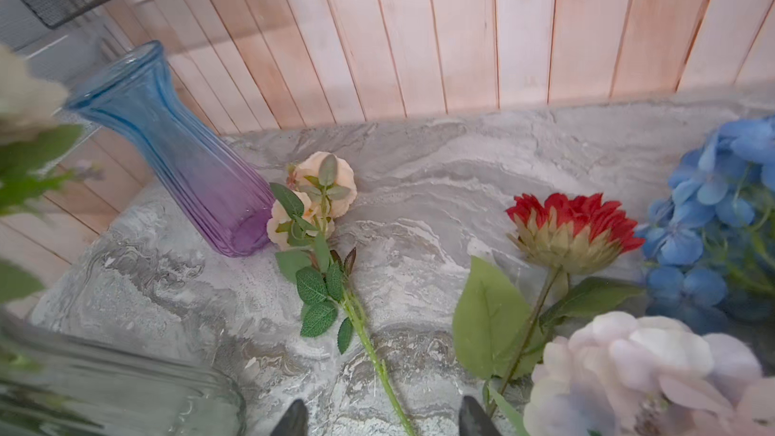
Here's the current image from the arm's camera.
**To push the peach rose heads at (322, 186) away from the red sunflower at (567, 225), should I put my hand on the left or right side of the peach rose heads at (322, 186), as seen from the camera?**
right

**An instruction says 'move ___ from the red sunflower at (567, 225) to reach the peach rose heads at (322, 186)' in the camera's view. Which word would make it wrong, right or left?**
right

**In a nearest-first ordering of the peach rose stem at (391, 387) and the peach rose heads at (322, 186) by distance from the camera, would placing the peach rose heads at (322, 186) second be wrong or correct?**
correct

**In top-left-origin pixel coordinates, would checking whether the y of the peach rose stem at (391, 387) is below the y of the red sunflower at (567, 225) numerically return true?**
no

